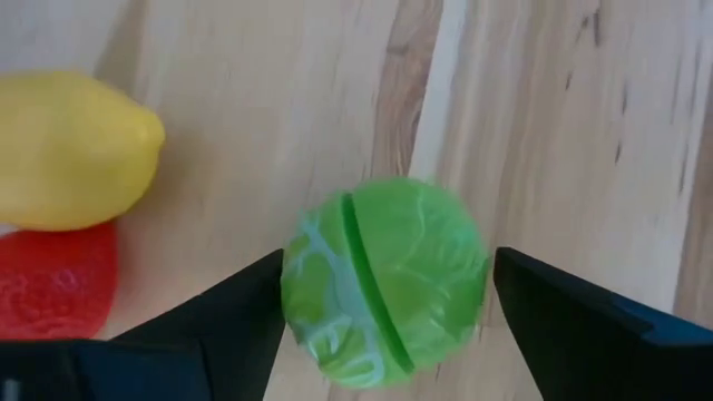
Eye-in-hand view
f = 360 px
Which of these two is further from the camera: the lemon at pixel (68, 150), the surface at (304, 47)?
surface at (304, 47)
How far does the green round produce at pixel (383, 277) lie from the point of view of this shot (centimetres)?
8.0
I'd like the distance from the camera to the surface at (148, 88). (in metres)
0.124
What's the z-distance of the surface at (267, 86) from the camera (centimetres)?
12.1
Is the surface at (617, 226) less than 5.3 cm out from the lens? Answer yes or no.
No
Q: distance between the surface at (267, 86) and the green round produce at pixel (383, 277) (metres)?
0.078
